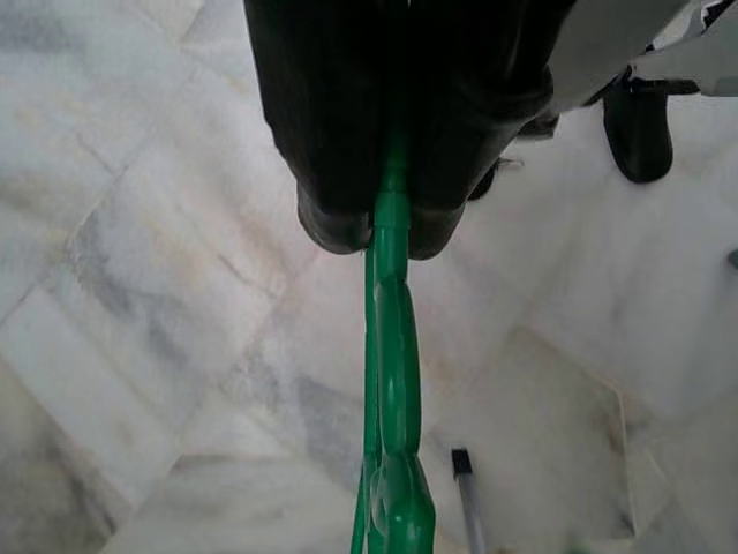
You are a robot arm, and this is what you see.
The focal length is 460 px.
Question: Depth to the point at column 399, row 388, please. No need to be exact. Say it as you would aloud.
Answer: Sixty-three millimetres.

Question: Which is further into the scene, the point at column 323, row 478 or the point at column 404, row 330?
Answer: The point at column 323, row 478.

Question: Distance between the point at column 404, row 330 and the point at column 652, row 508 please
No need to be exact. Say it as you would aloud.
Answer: Seven hundred five millimetres.

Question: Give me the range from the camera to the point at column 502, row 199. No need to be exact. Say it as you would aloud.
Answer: Five hundred eighty-three millimetres.

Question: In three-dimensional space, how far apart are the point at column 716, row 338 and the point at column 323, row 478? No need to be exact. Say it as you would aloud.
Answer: Five hundred forty-two millimetres.

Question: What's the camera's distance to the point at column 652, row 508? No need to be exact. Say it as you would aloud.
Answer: Five hundred ninety-six millimetres.

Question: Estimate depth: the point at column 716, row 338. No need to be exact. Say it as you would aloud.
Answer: Five hundred eighty-one millimetres.

